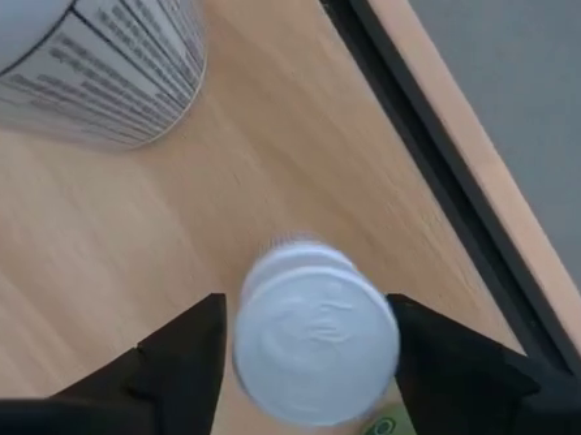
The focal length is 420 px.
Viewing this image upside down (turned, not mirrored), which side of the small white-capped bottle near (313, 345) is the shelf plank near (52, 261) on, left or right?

right

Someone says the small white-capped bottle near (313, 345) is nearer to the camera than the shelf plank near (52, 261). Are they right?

yes

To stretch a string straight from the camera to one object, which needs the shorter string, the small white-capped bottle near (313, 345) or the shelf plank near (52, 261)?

the small white-capped bottle

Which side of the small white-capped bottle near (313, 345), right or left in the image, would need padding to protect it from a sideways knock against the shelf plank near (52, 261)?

left

